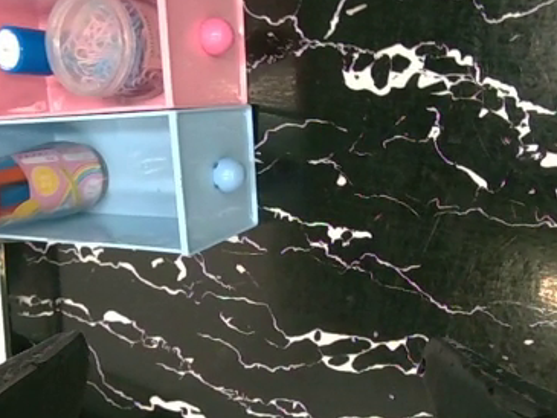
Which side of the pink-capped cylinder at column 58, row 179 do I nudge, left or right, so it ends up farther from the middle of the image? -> right
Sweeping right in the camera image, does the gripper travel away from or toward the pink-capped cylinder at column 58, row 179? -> away from
